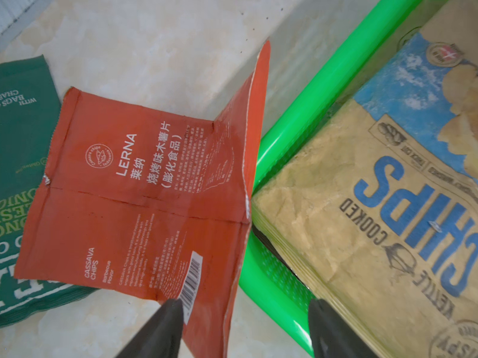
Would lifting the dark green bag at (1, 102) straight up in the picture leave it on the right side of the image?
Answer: No.
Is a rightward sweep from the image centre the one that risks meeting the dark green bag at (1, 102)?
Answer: No.
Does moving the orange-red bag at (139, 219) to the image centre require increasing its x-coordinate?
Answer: Yes.
